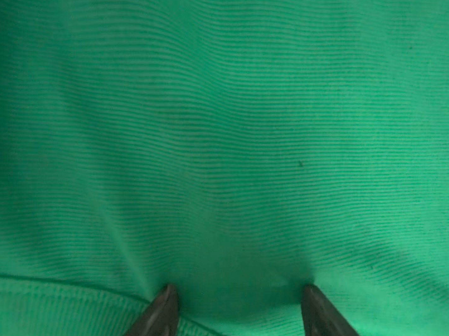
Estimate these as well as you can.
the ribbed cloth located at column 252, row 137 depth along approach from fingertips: 0.8in.
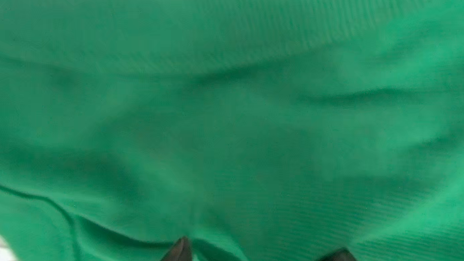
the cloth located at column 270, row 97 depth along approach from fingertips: 0.7in.
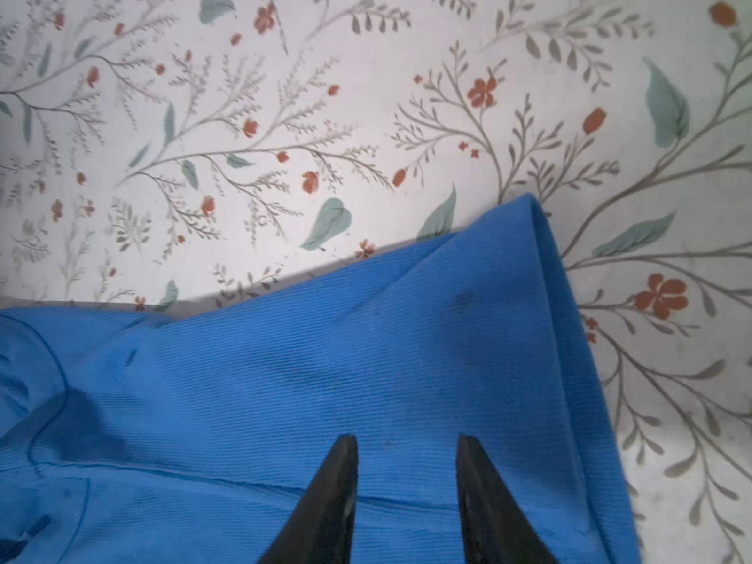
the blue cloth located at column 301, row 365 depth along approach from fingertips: 2.4in.
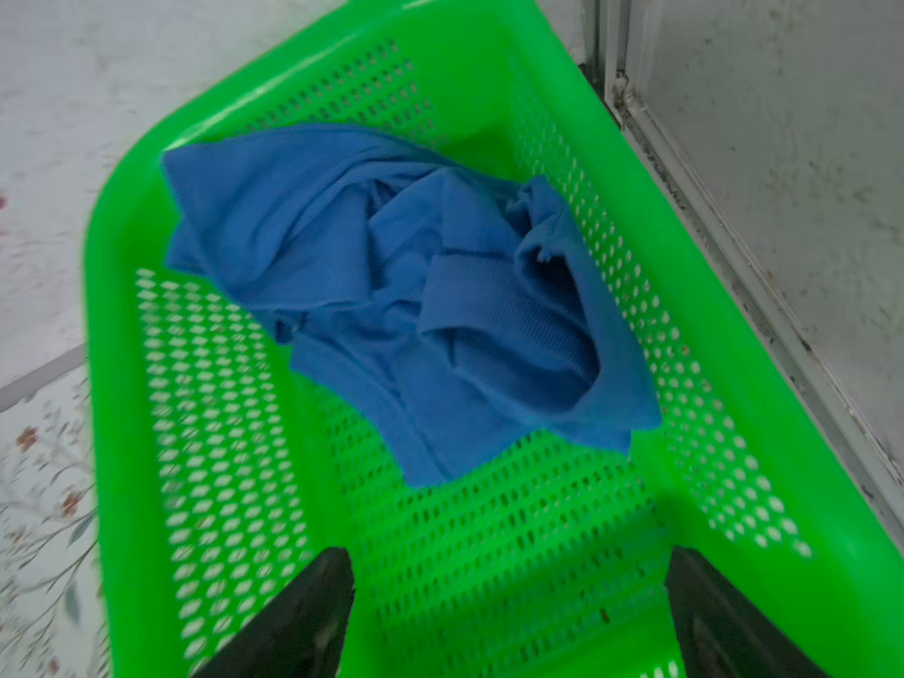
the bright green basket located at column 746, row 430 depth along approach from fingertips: 1.9in.
